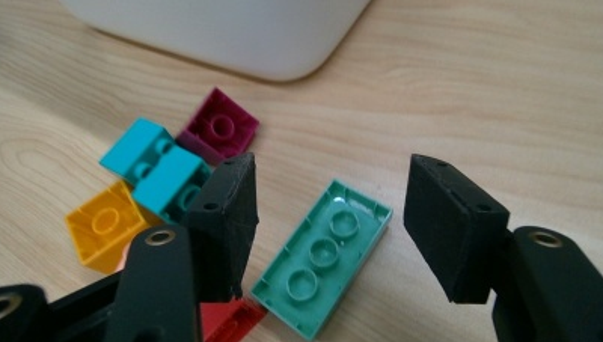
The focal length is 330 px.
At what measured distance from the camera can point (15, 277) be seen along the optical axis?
6.77 inches

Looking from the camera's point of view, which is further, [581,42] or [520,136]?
[581,42]

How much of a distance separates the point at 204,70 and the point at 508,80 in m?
0.197

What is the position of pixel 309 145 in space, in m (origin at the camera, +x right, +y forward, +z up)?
(0.005, 0.186, 0.015)

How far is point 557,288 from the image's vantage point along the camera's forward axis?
5.5 cm

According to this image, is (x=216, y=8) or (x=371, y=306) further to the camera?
(x=216, y=8)

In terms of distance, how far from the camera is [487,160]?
16.3cm

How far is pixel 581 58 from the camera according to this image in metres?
0.188

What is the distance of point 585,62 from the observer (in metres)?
0.186

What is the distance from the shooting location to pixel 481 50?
0.203 meters

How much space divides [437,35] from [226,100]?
14.6 cm

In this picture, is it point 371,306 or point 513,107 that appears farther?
point 513,107

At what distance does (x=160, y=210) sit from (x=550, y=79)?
8.59 inches

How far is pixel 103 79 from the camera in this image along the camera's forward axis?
0.249 meters

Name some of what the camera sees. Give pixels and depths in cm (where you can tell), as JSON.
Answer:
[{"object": "maroon brick", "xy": [219, 127], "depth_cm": 18.3}, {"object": "orange brick", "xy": [103, 226], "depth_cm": 15.8}, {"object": "mint-green flat brick", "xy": [323, 267], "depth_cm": 13.7}, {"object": "red brick", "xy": [228, 323]}]

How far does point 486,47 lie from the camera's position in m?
0.203

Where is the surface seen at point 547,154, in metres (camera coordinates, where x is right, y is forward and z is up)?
(0.122, 0.160, 0.008)

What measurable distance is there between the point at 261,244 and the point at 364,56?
0.139 metres
